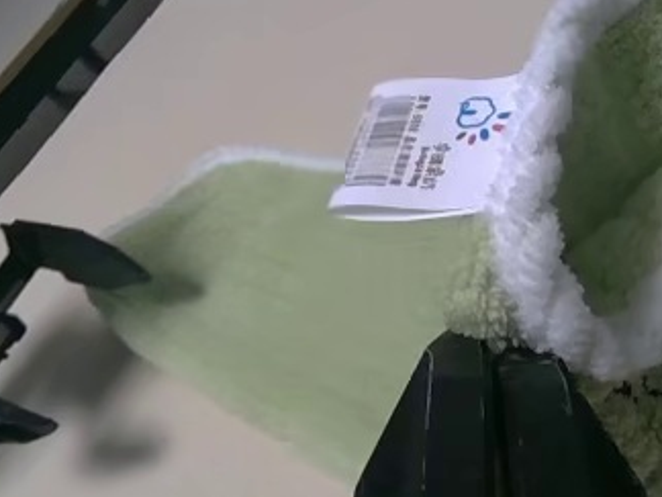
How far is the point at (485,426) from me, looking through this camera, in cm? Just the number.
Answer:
9.6
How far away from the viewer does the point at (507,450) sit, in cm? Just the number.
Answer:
9.4
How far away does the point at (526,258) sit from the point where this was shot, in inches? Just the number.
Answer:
4.6
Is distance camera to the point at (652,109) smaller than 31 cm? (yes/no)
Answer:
yes
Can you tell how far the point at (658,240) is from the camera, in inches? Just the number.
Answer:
4.8
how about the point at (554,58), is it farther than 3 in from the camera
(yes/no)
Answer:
yes
